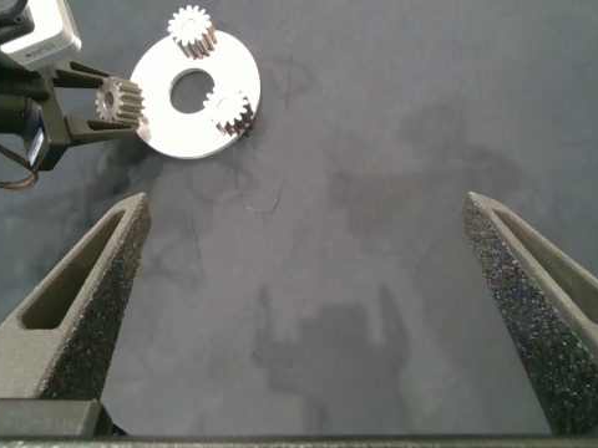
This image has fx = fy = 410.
Prompt: What distance separates point [35, 341] from point [370, 248] in cm? Just the number.
Response: 31.1

Prompt: How far off is point [370, 248] from whoever took this picture in cm? Just the number.
Response: 36.1

Prompt: How far away does point [401, 44] sit from the point where this was shot in cm? Just the number.
Response: 39.1

